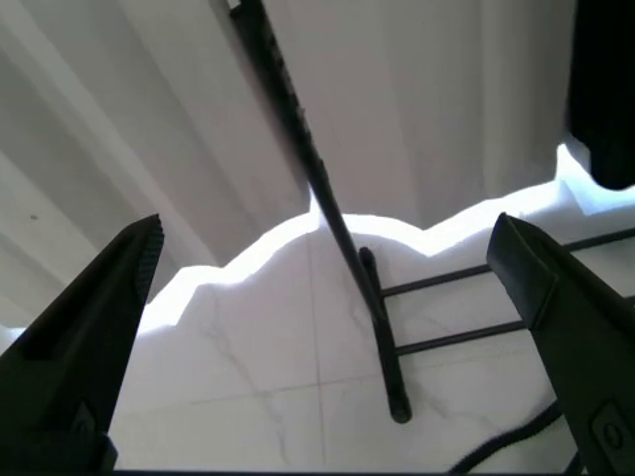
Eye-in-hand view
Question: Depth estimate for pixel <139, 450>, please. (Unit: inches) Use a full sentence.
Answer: Pixel <139, 450> appears at a camera distance of 35.9 in.

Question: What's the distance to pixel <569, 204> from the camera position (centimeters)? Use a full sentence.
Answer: The z-distance from the camera to pixel <569, 204> is 97.3 cm.

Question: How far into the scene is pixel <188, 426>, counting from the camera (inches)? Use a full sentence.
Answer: Pixel <188, 426> lies at roughly 36.2 in from the camera.

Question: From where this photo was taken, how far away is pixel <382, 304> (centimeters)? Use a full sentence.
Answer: From where the picture was taken, pixel <382, 304> is about 95.8 cm away.

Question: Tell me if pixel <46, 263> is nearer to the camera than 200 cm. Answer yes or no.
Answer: Yes.

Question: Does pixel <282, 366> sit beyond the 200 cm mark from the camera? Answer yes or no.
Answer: No.

